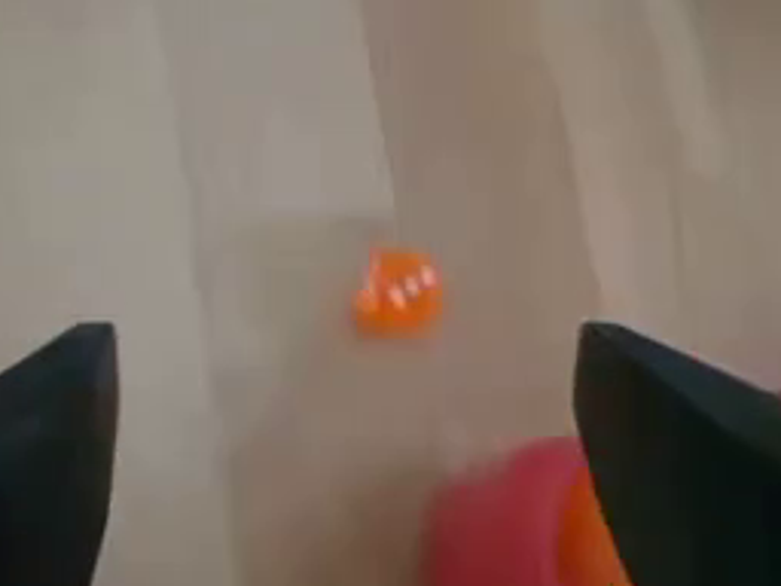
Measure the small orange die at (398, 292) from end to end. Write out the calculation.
True span ≈ 1.9 cm
Endpoints: (398, 248), (398, 337)
Apparent span = 337 - 248 = 89 px
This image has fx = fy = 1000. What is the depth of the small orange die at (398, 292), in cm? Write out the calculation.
Depth = focal length * true span / apparent span = 1000 * 1.9 / 89 = 21.3 cm
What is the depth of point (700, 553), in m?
0.08
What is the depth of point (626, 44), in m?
0.26
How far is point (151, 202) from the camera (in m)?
0.21
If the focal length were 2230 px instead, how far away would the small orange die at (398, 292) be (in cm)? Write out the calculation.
Depth = focal length * true span / apparent span = 2230 * 1.9 / 89 = 47.6 cm
